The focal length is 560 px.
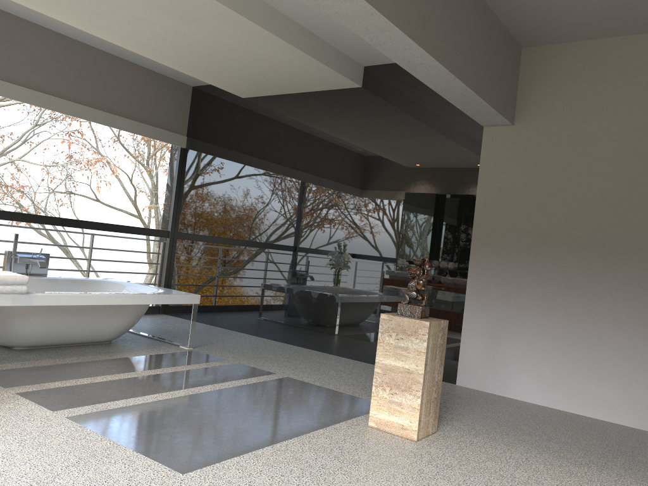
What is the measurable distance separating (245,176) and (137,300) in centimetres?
244

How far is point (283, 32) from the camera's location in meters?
4.77

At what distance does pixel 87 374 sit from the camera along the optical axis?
389 cm

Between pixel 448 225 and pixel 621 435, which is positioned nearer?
pixel 621 435

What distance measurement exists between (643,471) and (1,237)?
6912 mm

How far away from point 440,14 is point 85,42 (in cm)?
425

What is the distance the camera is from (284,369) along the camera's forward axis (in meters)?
4.78

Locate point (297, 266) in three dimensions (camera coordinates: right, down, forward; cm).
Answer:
(-29, 32, 610)

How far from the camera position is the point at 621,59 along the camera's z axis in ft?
14.5

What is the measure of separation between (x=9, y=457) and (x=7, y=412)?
0.64 m

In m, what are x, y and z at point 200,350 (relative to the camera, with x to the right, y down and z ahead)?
(-1.14, 1.05, 5.21)

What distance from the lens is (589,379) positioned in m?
4.36

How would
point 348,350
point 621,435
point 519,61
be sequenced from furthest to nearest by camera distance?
point 348,350 → point 519,61 → point 621,435

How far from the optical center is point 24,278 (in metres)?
3.88

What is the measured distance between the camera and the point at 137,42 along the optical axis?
5.26 m

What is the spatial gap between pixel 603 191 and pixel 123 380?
3.87 metres

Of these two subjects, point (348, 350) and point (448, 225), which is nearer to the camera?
point (448, 225)

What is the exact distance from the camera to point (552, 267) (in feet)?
15.1

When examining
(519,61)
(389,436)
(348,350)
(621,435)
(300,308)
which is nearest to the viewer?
(389,436)

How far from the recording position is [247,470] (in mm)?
2561

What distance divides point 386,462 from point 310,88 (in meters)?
4.29

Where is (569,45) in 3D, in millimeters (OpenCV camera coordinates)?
(2045, -1593, 4668)

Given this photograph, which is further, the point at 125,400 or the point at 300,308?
the point at 300,308
